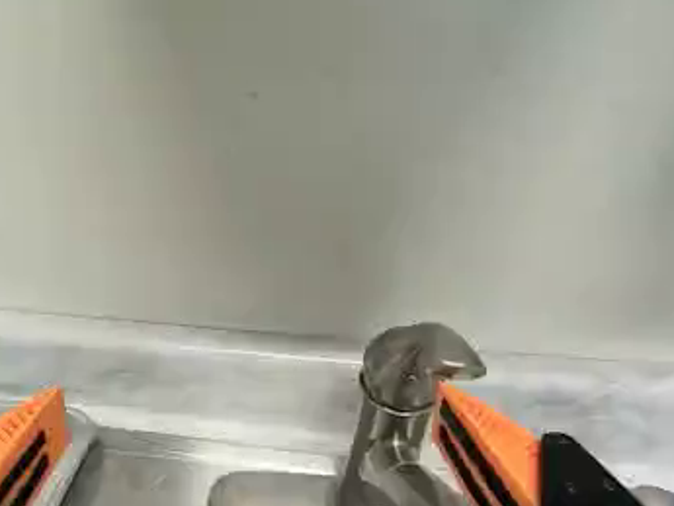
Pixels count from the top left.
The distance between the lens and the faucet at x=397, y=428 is 11 in.
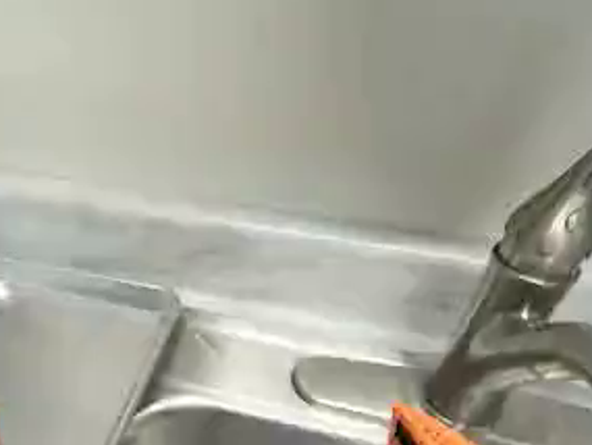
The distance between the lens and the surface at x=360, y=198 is 18 in.
